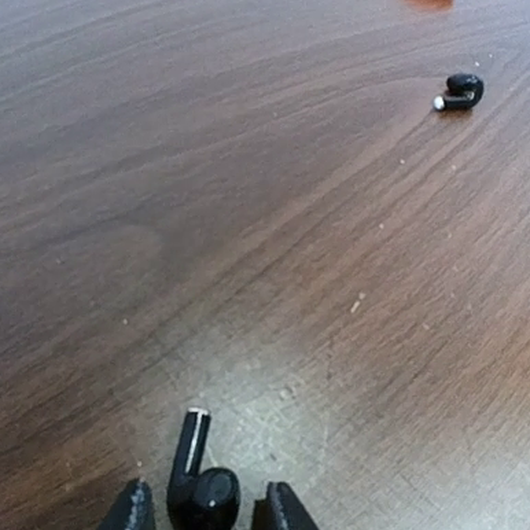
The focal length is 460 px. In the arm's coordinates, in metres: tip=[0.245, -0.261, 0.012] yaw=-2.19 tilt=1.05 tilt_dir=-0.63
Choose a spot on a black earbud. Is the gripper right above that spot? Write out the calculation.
Black earbud: pixel (202, 500)
Spot straight below the gripper: (209, 503)
Offset right in the image ≈ -0.002 m
Offset up in the image ≈ 0.000 m
Image right, in the arm's axes = (cos(yaw), sin(yaw)) = (cos(-2.19), sin(-2.19)) = (-0.580, -0.814)
Image up, in the arm's axes = (-sin(yaw), cos(yaw)) = (0.814, -0.580)
Move = offset right · image right + offset up · image up = -0.002 · (-0.580, -0.814) + 0.000 · (0.814, -0.580) = (0.001, 0.002) m
Goal = tip + move = (0.245, -0.261) + (0.001, 0.002) = (0.246, -0.259) m
Distance to move = √(0.001² + 0.002²) = 0.002 m
Lined up (within 0.02 m)? 0.002 < 0.02, so yes
